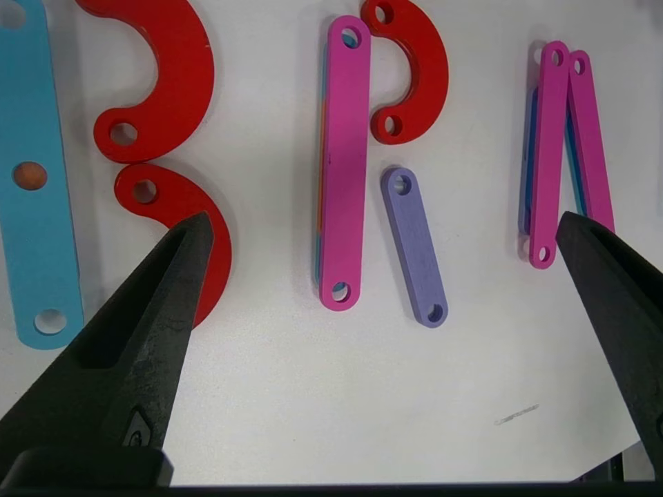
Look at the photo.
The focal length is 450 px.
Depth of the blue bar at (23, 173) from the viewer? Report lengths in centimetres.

Roughly 15.3 cm.

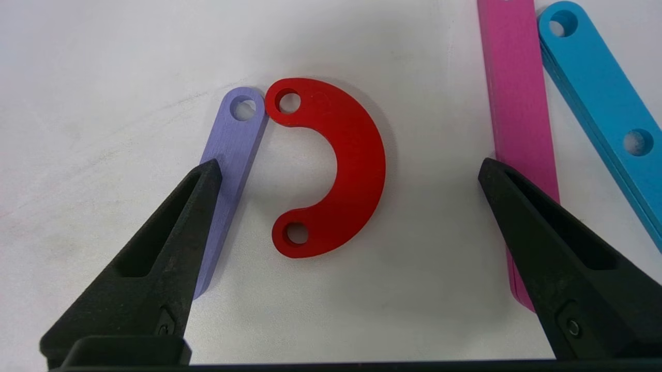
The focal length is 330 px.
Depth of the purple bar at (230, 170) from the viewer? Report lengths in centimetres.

Roughly 12.9 cm.

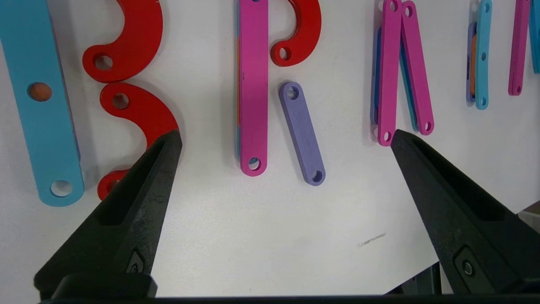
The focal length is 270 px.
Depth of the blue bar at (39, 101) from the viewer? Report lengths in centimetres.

Roughly 13.5 cm.

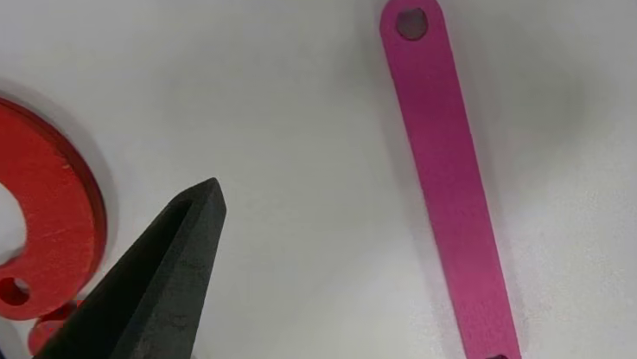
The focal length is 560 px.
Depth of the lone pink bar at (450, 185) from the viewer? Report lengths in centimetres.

Roughly 16.2 cm.

